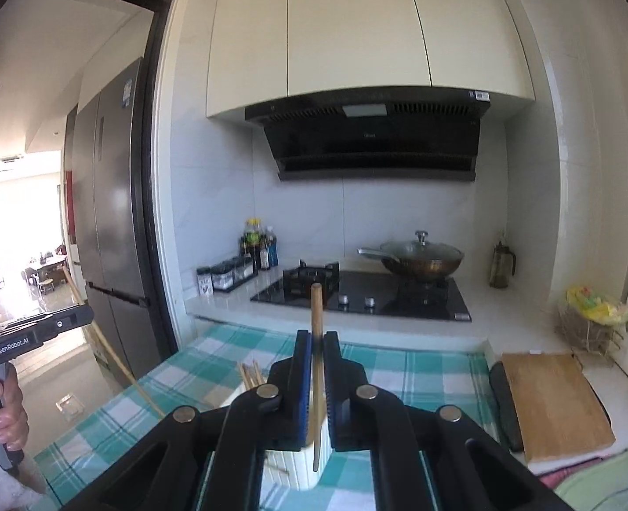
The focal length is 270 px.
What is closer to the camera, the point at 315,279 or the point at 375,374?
the point at 375,374

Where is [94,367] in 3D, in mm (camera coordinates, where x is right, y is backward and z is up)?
(-1847, -1547, -913)

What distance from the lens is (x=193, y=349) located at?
2.360 feet

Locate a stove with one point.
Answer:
[364, 293]

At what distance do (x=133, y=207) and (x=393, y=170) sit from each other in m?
1.06

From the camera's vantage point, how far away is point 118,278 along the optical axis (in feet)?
3.35

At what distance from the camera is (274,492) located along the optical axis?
0.30 metres

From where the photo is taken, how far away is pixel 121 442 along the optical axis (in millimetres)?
341

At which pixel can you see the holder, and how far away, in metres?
(302, 467), 0.285 metres

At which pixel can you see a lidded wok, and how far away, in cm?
(421,256), 82.3 cm

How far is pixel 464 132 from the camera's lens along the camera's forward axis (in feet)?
2.75

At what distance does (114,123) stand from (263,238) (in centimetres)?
94.1

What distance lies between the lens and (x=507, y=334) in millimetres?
595

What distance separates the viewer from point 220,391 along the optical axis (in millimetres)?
549

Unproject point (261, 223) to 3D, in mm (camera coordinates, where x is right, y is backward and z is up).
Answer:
(-278, -1403, 168)

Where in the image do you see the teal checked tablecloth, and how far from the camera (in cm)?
[408, 368], 61.0 cm

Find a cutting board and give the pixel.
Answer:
(548, 401)

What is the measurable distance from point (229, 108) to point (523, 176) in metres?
1.19

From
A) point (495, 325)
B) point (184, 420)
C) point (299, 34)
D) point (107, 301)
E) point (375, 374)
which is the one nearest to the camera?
point (184, 420)

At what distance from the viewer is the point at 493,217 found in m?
1.02

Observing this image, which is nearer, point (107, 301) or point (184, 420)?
point (184, 420)

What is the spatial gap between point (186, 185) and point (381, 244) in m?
0.89
